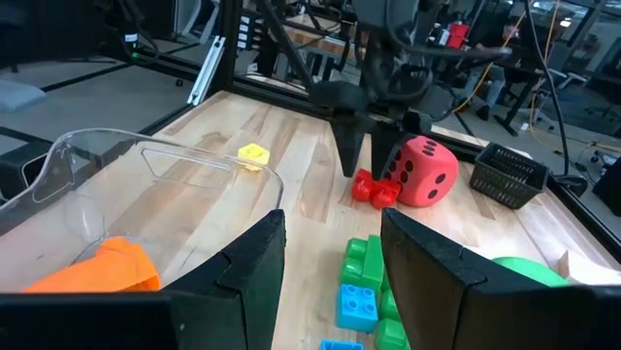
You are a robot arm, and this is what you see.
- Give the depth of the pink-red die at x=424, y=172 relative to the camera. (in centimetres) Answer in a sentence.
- Measured from the camera, the pink-red die at x=424, y=172 is 42.7 centimetres away.
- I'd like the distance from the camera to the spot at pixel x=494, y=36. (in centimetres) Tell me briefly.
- The depth of the spot at pixel x=494, y=36 is 342.5 centimetres.
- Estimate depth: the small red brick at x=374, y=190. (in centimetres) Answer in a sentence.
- The z-distance from the camera to the small red brick at x=374, y=190 is 44.0 centimetres.
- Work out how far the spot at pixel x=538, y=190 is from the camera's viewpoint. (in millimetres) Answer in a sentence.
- In camera coordinates, the spot at pixel x=538, y=190 has a depth of 498 millimetres.
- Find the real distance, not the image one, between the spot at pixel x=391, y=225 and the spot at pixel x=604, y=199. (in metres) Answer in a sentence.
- The distance separating the spot at pixel x=391, y=225 and the spot at pixel x=604, y=199 is roughly 3.590 metres.
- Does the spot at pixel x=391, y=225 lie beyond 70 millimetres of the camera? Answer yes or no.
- yes
